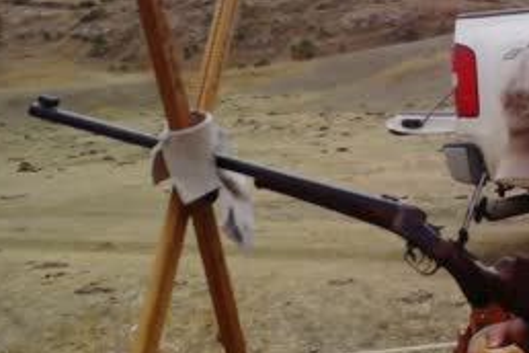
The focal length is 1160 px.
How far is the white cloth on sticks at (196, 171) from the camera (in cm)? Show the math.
Endpoints: (153, 147), (254, 223)
Actual size ≈ 32.4 cm
Size in pixels = √((254 − 153)² + (223 − 147)²) = 126 px
Distance from the camera = focal length × actual size / size in pixels = 1160 × 32.4 / 126 = 298.3 cm
